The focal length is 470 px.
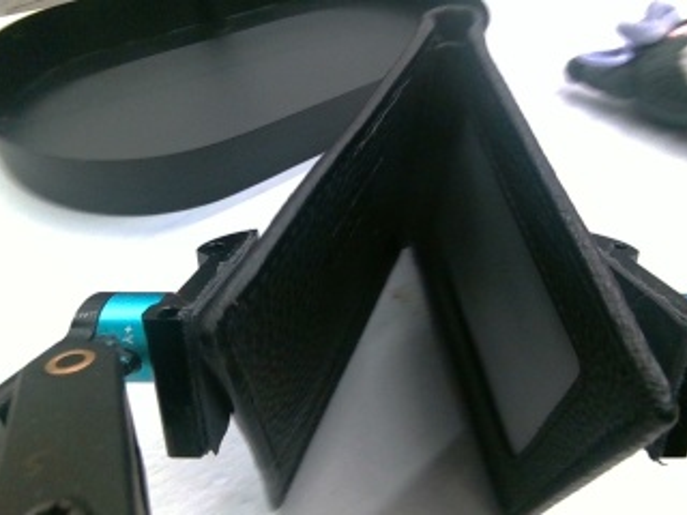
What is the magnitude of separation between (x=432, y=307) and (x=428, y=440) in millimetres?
51

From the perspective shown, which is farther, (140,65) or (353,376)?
(140,65)

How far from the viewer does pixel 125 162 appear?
0.601ft

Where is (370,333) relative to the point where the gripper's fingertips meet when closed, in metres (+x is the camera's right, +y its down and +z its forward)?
(-0.006, 0.021, 0.059)

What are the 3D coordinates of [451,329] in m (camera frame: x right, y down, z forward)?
(0.039, 0.026, 0.166)

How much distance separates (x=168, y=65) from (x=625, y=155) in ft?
0.883

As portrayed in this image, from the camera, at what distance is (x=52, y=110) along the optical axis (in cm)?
24.8

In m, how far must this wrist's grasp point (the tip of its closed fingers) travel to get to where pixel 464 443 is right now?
0.065

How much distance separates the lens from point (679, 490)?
0.139 m

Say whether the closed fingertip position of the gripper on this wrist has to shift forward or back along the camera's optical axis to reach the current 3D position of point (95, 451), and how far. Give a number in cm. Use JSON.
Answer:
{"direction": "back", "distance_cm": 5.8}

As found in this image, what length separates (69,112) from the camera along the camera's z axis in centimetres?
24.8

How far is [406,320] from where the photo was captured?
6.90 inches

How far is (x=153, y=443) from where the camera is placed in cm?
13.6

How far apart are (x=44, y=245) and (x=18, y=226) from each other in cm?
1.7

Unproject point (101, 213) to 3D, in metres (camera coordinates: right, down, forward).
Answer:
(-0.102, -0.019, 0.203)

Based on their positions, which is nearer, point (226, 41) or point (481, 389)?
point (481, 389)

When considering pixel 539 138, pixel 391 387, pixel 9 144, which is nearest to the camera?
pixel 391 387

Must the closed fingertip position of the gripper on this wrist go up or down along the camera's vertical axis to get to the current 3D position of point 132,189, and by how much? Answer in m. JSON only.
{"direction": "up", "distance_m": 0.035}

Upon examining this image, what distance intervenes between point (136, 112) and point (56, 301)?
119 millimetres

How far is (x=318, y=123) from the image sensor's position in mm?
220

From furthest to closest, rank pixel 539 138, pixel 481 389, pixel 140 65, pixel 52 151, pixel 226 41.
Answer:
pixel 226 41 > pixel 140 65 > pixel 539 138 > pixel 52 151 > pixel 481 389

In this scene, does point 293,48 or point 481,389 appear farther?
point 293,48

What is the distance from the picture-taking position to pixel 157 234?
0.198m

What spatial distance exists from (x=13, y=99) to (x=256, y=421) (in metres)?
0.241

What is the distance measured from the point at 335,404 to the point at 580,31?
35.5 centimetres

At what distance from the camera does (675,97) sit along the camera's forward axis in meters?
0.245

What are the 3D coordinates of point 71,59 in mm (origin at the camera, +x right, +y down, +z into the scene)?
(-152, -111, 268)
